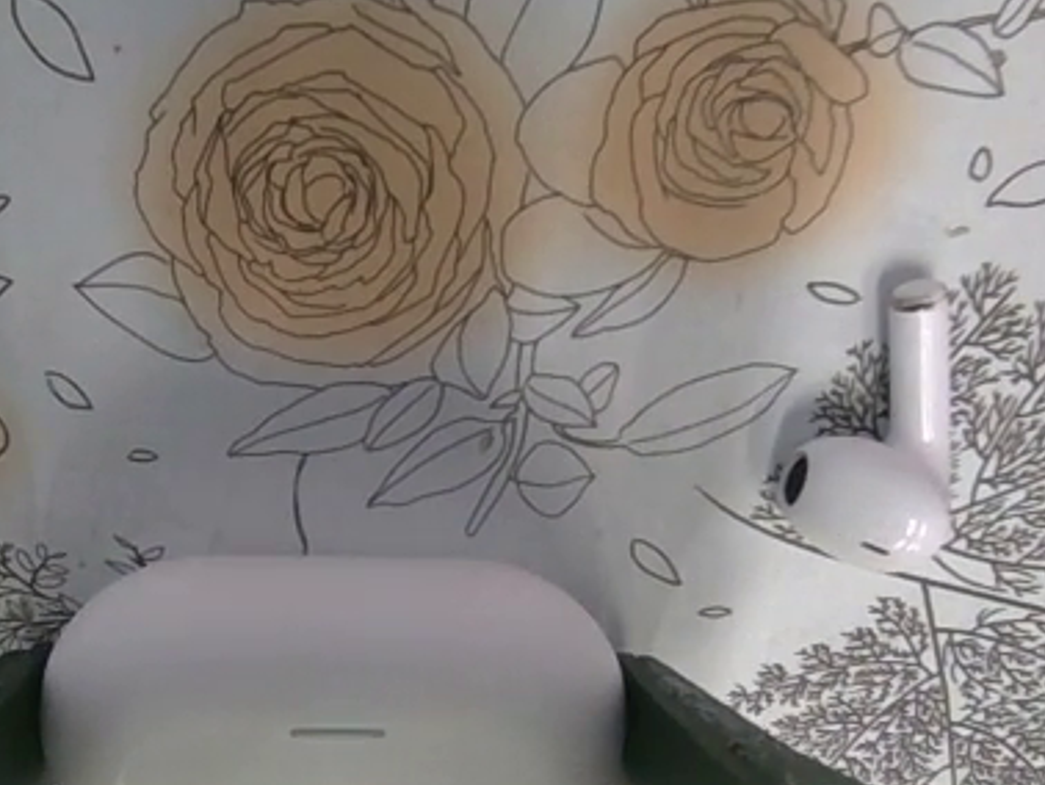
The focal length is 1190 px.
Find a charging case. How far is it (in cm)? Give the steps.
Pixel: (313, 711)
Opposite edges: (45, 714), (620, 714)
Apparent size = 620 - 45 = 575 px
Physical size ~ 6.2 cm
Distance from the camera = focal length * physical size / apparent size = 1190 * 6.2 / 575 = 12.8 cm
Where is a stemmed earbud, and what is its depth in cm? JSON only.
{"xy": [866, 487], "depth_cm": 12.9}
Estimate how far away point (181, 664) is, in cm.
12.5
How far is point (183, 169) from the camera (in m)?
0.121
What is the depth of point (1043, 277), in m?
0.129
